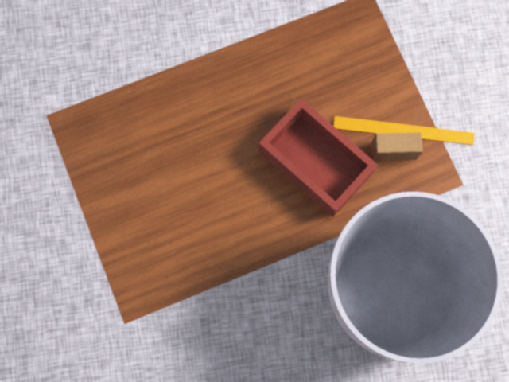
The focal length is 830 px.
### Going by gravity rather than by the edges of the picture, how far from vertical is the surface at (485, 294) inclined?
3°

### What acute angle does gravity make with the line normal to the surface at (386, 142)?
0°

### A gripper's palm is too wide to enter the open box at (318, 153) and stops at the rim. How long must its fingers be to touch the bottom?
3 centimeters

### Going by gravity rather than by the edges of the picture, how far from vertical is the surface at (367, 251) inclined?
90°

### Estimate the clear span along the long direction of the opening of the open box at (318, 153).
10 centimeters

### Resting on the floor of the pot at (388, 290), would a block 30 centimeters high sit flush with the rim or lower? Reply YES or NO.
NO

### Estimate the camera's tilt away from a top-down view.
12°

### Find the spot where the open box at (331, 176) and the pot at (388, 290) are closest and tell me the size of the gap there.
3 centimeters

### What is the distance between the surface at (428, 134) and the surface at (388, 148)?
7 centimeters

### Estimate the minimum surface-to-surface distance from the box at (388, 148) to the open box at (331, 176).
1 centimeter

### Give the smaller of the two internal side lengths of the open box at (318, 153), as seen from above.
6 centimeters

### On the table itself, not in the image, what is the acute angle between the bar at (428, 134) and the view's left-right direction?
7°

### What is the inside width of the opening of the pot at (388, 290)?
16 centimeters

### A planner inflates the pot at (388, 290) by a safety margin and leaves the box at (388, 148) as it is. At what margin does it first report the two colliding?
8 centimeters

